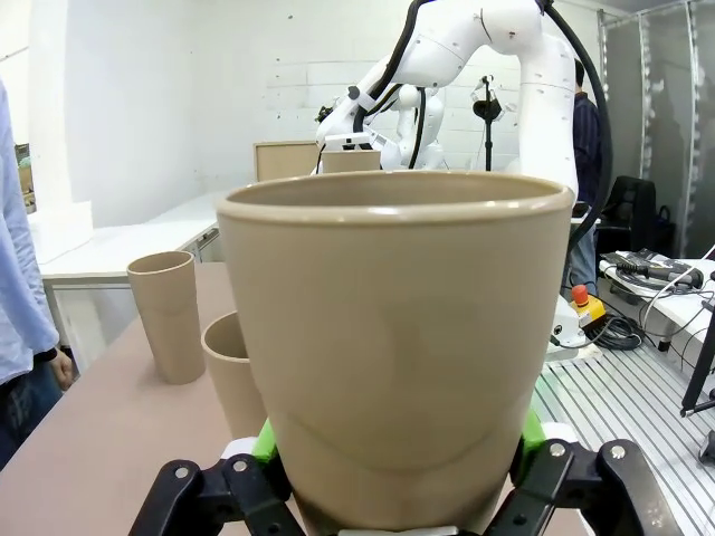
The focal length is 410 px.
The 3D distance between the spot at column 280, row 170 and the spot at column 352, row 248 comes to 224.7 cm.
Measured from the camera, the spot at column 132, row 484 is 31.9 cm away.
The spot at column 131, row 113 lies at roughly 202.8 cm from the camera.
From the viewpoint of this photo, the spot at column 352, row 248 is 6.1 cm away.
From the viewpoint of this photo, the spot at column 136, row 347 is 57.0 cm away.
Of the spot at column 503, row 153 and the spot at column 280, row 170, the one nearer the lens is the spot at column 280, row 170.
